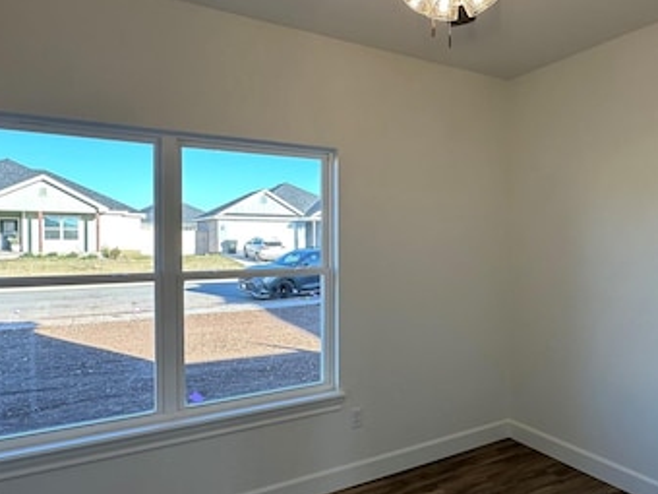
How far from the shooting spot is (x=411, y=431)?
127 inches

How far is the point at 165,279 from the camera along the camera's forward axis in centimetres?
277

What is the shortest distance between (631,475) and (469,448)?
107 cm

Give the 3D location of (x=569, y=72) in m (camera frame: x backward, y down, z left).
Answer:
(-2.98, -1.11, -1.54)

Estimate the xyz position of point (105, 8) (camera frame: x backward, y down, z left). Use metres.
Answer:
(-2.58, -1.08, 0.96)

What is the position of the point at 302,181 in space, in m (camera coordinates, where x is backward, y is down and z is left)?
(-3.06, -0.38, 0.11)

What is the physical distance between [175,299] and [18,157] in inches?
35.2

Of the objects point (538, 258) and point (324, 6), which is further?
point (538, 258)

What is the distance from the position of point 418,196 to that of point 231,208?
1.13m

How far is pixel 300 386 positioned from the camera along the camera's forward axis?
120 inches

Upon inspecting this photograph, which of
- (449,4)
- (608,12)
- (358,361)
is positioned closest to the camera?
(449,4)

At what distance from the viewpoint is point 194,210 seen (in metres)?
2.84

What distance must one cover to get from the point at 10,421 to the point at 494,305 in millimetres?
2694

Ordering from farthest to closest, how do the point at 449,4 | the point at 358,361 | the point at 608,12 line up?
1. the point at 358,361
2. the point at 608,12
3. the point at 449,4

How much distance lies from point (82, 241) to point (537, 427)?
2890 millimetres

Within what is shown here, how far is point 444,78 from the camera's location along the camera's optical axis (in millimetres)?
3279

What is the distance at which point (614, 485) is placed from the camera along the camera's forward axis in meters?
2.69

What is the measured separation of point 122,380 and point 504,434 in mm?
2459

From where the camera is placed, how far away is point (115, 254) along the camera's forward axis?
2713 millimetres

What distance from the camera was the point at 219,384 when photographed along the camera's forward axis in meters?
2.89

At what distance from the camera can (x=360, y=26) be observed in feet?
9.10

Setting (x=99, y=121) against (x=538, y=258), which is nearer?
(x=99, y=121)

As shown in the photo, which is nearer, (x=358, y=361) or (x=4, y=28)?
(x=4, y=28)
